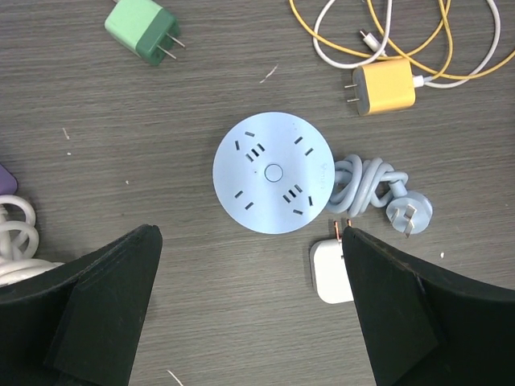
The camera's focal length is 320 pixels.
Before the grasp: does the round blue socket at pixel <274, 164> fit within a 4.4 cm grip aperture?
no

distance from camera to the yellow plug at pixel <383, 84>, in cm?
approx. 26.7 cm

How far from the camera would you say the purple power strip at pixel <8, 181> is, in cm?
approx. 26.1 cm

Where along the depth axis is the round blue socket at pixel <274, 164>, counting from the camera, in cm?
approx. 25.7 cm

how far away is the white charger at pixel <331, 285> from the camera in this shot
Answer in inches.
approx. 11.1 in

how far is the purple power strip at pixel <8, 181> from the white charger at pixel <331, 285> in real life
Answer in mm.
approx. 290 mm

